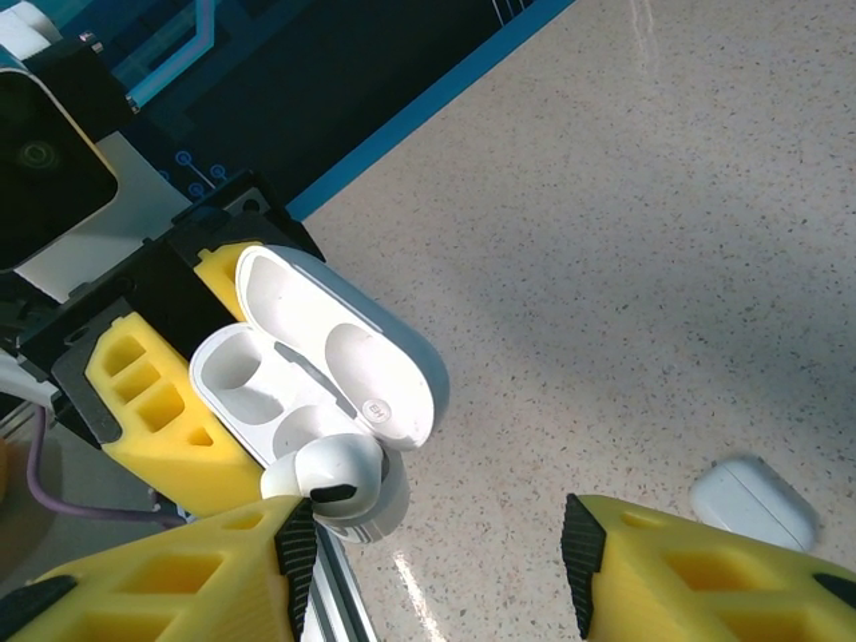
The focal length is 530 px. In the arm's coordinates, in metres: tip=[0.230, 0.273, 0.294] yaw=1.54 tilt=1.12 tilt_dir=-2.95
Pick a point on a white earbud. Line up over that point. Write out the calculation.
White earbud: pixel (335, 471)
Going straight down, the gripper lands at: (638, 640)
Gap right in the picture: about -0.015 m
Gap up in the picture: about 0.008 m
Picture right, in the arm's axes = (cos(yaw), sin(yaw)) = (cos(1.54), sin(1.54)) = (0.031, 1.000)
Picture up, in the arm's axes = (-sin(yaw), cos(yaw)) = (-1.000, 0.031)
Move = gap right * picture right + gap up * picture up = -0.015 * (0.031, 1.000) + 0.008 * (-1.000, 0.031) = (-0.008, -0.015) m
Goal = tip + move = (0.230, 0.273) + (-0.008, -0.015) = (0.222, 0.258) m
Distance to move = sqrt((-0.008)^2 + (-0.015)^2) = 0.017 m
Lined up to begin with (within 0.02 m)? 0.017 < 0.02, so yes
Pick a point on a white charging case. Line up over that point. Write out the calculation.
White charging case: pixel (318, 364)
Going straight down, the gripper lands at: (638, 640)
Gap right in the picture: about -0.022 m
Gap up in the picture: about 0.031 m
Picture right, in the arm's axes = (cos(yaw), sin(yaw)) = (cos(1.54), sin(1.54)) = (0.031, 1.000)
Picture up, in the arm's axes = (-sin(yaw), cos(yaw)) = (-1.000, 0.031)
Move = gap right * picture right + gap up * picture up = -0.022 * (0.031, 1.000) + 0.031 * (-1.000, 0.031) = (-0.032, -0.021) m
Goal = tip + move = (0.230, 0.273) + (-0.032, -0.021) = (0.198, 0.252) m
Distance to move = sqrt((-0.032)^2 + (-0.021)^2) = 0.038 m
Lined up to begin with (within 0.02 m)? 0.038 >= 0.02, so no
